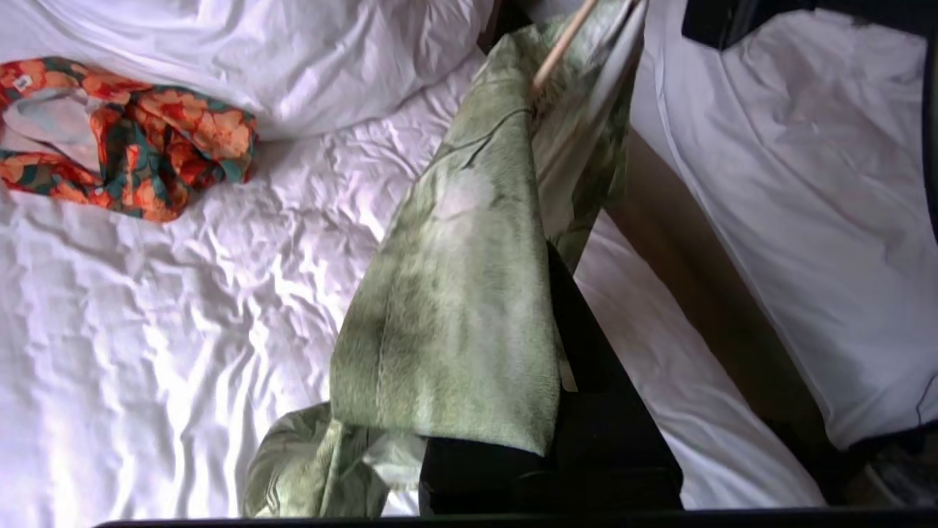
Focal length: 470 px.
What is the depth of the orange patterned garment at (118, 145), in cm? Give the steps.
True size ~ 21.7 cm
Edge pixels: (104, 207), (133, 81)
Apparent size = sqrt((133 - 104)**2 + (207 - 81)**2) = 129 px
Distance from the camera = focal length * true size / apparent size = 470 * 21.7 / 129 = 79.1 cm
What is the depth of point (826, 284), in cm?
109.6
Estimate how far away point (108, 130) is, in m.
0.710
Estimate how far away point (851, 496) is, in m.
1.264
